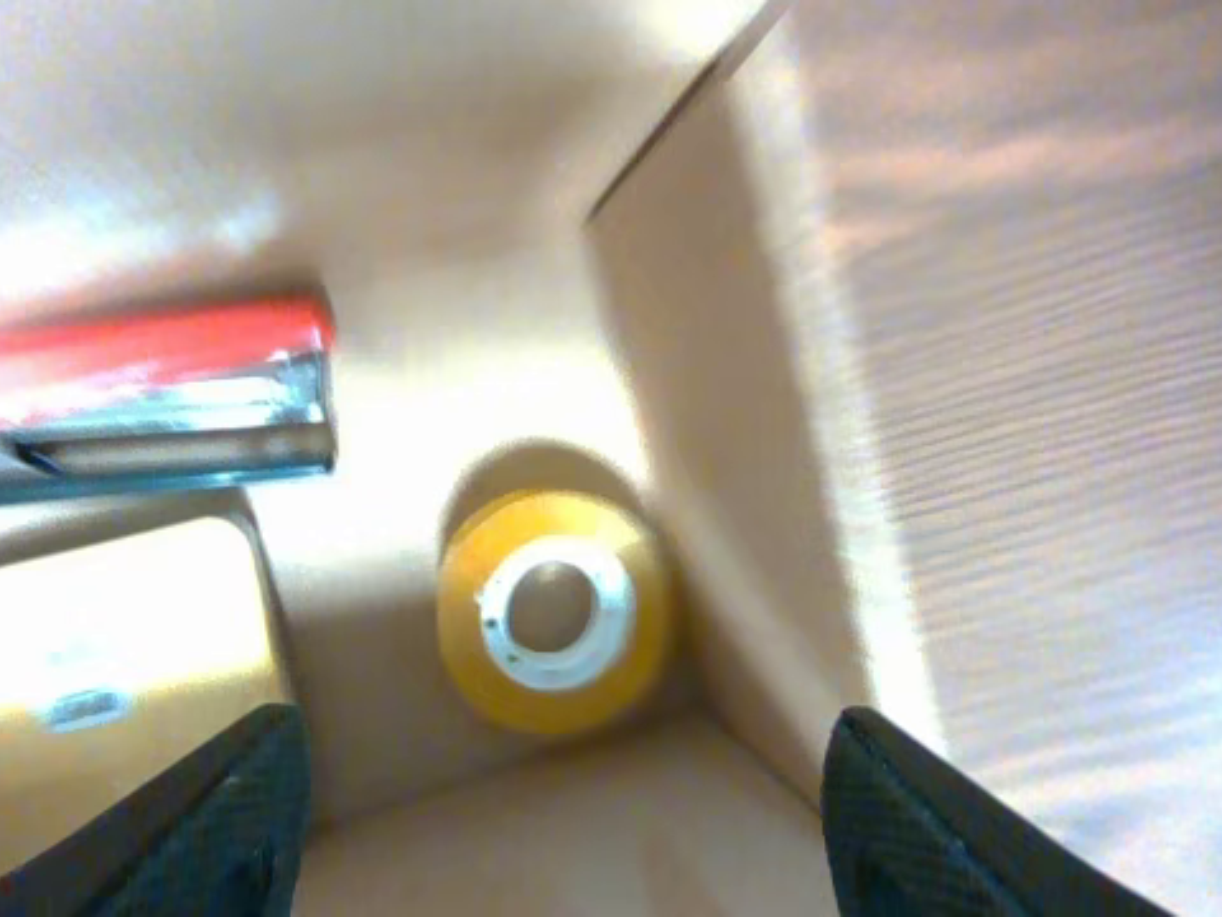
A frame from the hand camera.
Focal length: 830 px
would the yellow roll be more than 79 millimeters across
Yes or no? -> no
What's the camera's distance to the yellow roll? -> around 193 millimeters
